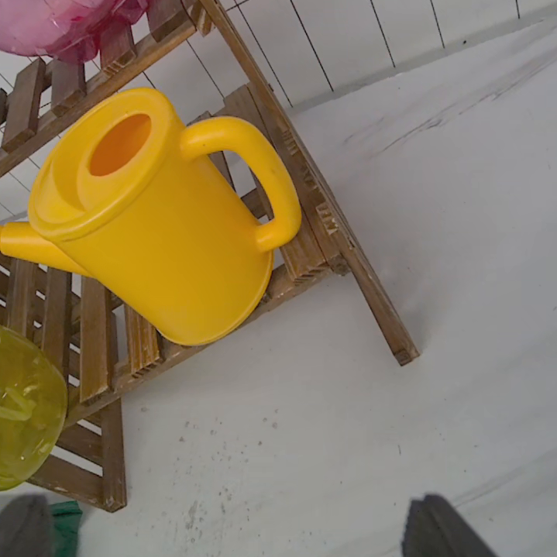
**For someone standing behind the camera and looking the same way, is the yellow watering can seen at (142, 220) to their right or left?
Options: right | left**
left

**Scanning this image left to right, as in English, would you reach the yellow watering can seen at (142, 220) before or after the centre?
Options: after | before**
before

